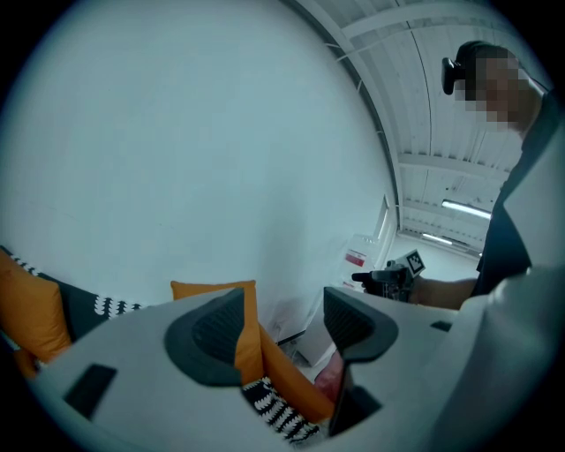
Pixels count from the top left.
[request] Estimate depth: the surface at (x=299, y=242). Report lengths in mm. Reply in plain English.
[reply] Seen from the camera, the surface at (x=299, y=242) lies at a depth of 818mm.
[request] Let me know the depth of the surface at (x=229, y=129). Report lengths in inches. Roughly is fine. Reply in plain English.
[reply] The camera is separated from the surface at (x=229, y=129) by 17in.
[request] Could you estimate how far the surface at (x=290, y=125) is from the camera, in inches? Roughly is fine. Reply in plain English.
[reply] The surface at (x=290, y=125) sits 23in from the camera.
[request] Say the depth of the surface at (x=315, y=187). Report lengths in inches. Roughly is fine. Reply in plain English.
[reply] From the lens, the surface at (x=315, y=187) is about 31in away.
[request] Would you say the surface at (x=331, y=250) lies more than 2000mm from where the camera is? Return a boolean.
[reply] False
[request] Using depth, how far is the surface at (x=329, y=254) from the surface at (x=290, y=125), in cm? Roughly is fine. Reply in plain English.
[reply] Straight-line distance, the surface at (x=329, y=254) to the surface at (x=290, y=125): 99cm.
